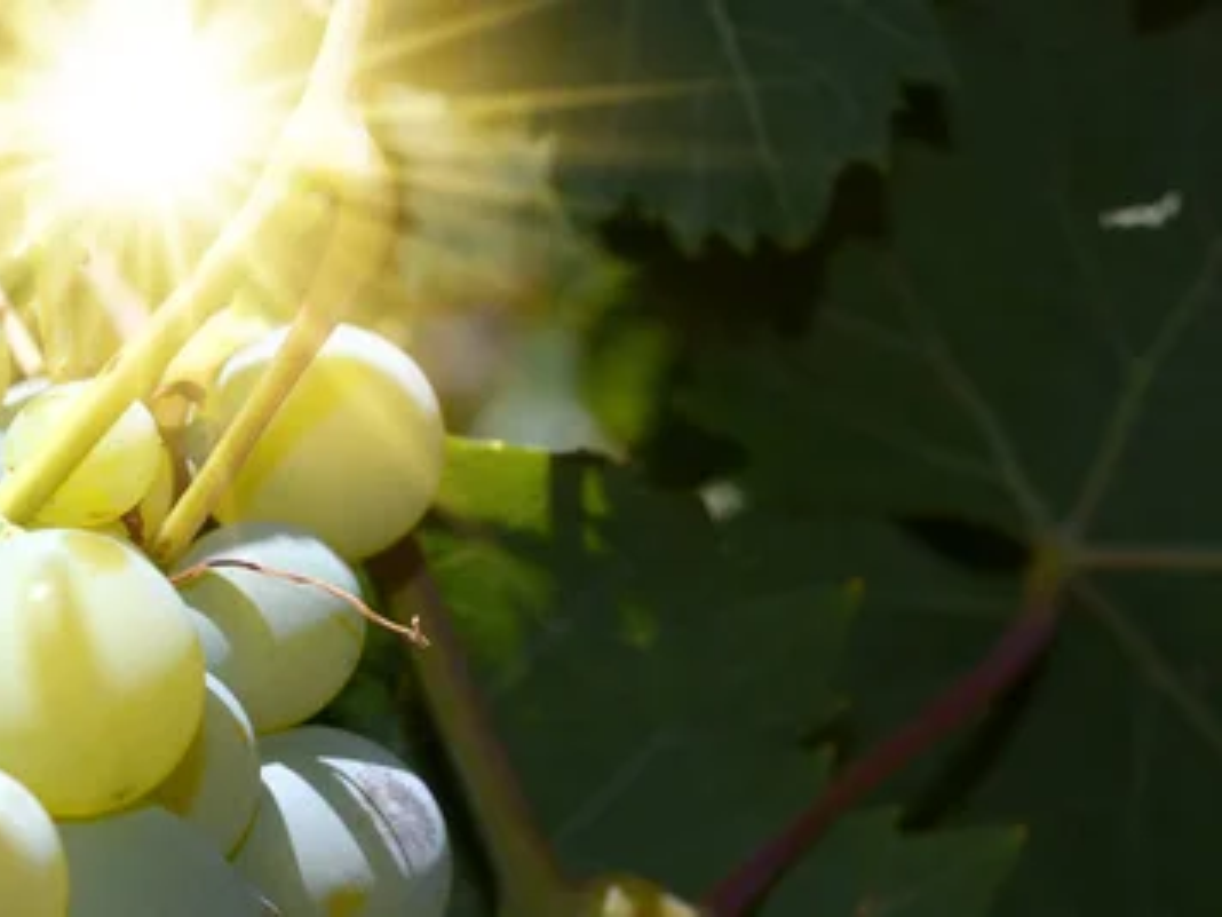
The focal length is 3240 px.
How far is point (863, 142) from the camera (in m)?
0.274
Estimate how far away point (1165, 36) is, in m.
0.312
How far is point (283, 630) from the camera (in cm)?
21.8
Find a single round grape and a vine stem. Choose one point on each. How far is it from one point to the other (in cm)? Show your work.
Single round grape: pixel (70, 671), depth ≈ 19.8 cm
Vine stem: pixel (296, 345), depth ≈ 21.7 cm
Difference in the image plane ≈ 2.5 cm
Depth difference = 21.7 − 19.8 = 1.9 cm
Distance = √(difference in the image plane² + depth difference²) = √(2.5² + 1.9²) = 3.1 cm
